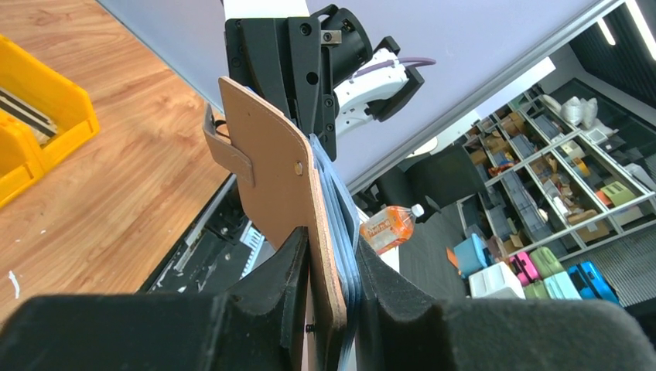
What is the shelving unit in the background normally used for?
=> It is normally used for storing and organising items.
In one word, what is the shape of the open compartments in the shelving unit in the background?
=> Rectangular
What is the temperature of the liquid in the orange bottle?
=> The temperature of the liquid cannot be determined from the photo.
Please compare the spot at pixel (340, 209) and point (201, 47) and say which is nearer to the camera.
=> It looks like the spot at pixel (340, 209) is nearer.
